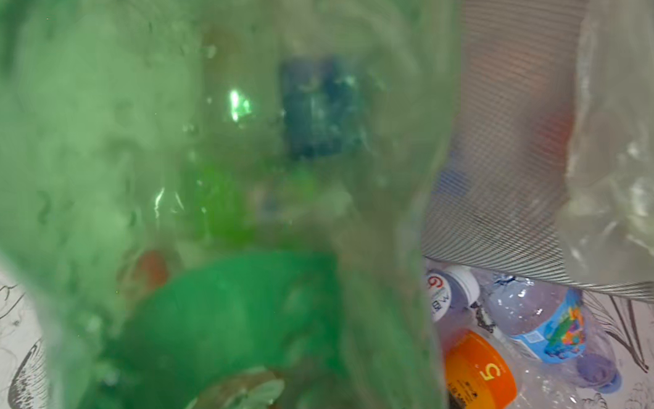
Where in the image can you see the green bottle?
(194, 161)

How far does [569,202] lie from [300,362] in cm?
18.6

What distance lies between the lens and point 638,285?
0.20m

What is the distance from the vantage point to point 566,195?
20.3cm

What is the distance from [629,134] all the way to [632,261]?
0.05 m

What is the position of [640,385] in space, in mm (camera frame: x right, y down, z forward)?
(358, 189, 587)

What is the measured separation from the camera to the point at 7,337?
237 mm

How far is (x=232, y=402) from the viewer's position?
4.6 centimetres

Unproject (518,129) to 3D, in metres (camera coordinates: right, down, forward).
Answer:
(0.097, -0.038, 0.232)

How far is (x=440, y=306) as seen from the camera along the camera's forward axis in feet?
1.17

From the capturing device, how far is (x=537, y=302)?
40.9cm

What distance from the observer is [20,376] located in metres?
0.24

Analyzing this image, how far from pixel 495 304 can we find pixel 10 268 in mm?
398

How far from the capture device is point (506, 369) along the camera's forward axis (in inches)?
14.66
